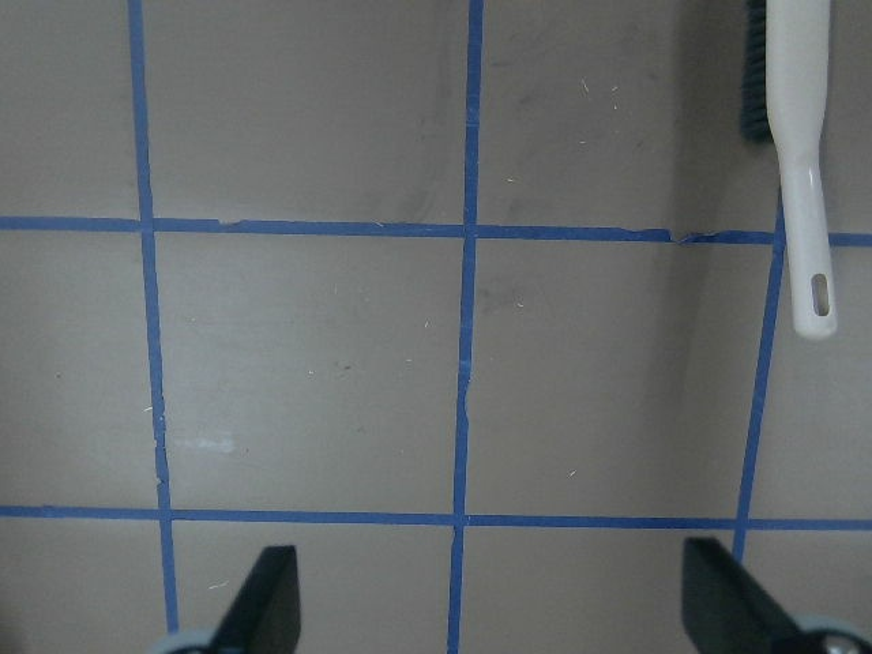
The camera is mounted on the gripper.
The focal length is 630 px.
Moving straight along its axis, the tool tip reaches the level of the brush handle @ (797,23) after 27 centimetres.
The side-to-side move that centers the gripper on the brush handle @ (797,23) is 22 centimetres to the right.
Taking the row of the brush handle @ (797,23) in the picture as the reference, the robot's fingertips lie below it.
